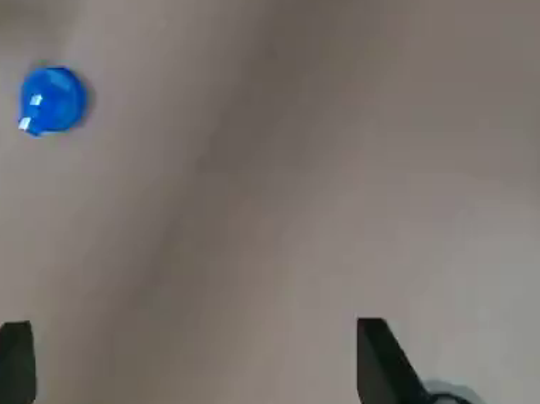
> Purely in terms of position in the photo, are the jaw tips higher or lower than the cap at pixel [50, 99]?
lower
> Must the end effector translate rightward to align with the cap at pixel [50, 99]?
nope
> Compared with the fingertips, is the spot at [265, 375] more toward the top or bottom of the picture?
bottom
